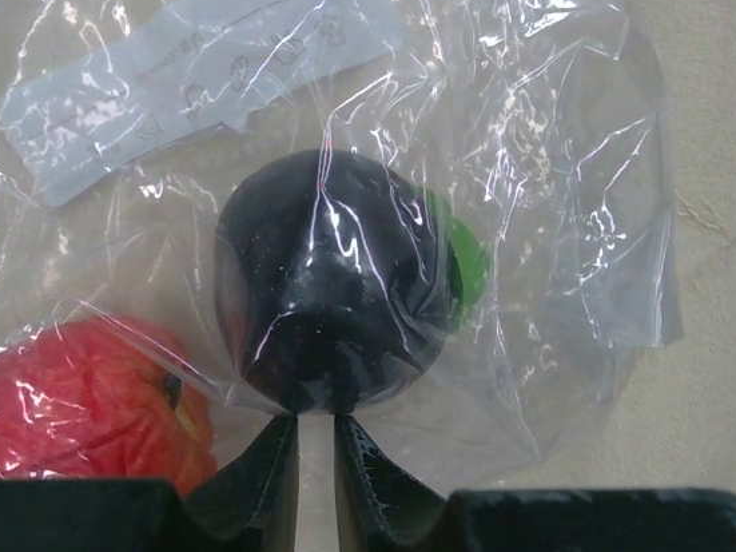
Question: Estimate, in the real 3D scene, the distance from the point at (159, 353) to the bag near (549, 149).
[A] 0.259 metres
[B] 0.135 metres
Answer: B

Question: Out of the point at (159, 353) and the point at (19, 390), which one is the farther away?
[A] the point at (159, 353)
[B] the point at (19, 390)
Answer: A

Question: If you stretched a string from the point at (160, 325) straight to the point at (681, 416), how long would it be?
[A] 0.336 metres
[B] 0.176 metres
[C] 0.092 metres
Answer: B

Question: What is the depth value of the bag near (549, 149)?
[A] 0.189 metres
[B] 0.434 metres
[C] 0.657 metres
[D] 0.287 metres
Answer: A

